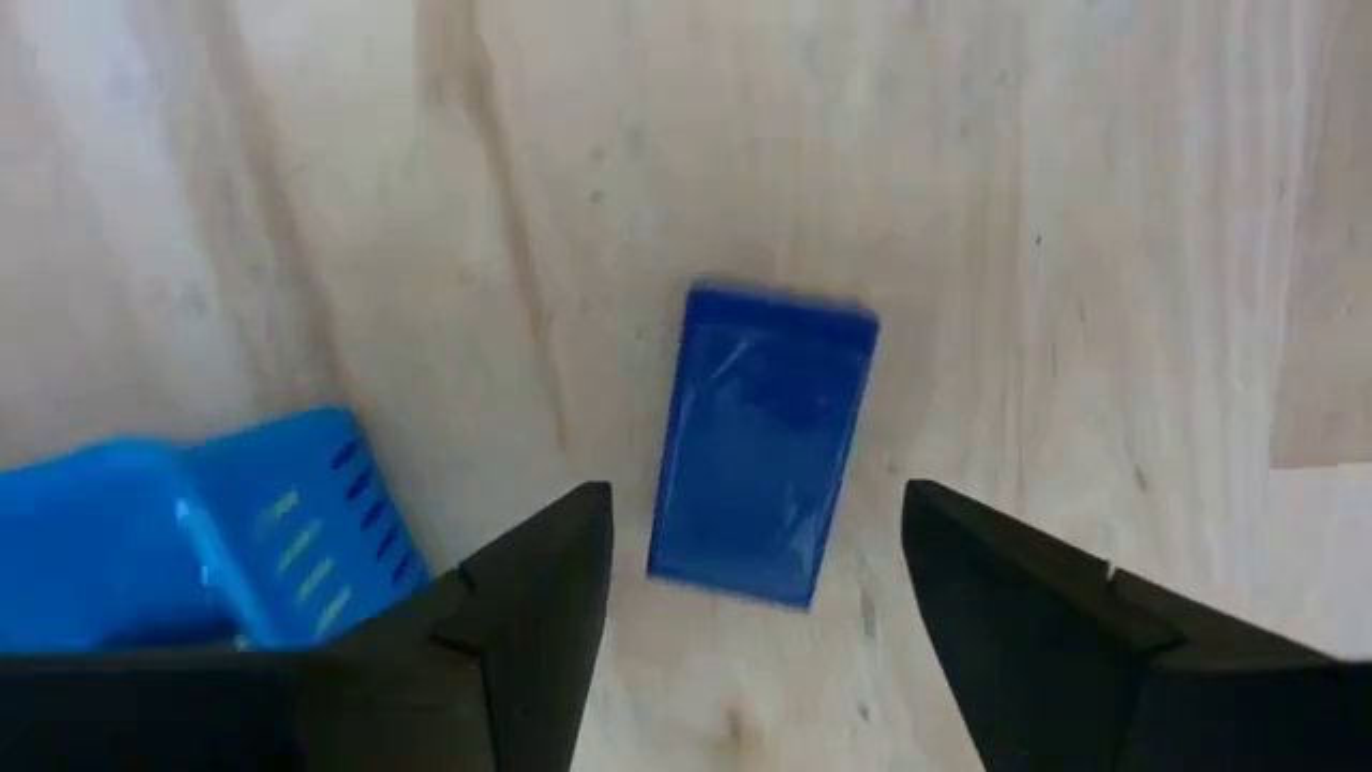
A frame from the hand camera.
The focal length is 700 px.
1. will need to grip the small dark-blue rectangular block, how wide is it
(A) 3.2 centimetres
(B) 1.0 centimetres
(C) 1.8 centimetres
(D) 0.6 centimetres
A
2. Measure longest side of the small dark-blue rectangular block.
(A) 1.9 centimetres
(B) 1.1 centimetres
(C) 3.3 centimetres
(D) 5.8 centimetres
D
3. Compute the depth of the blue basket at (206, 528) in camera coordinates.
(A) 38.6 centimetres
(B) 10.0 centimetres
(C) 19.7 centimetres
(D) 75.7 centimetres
B
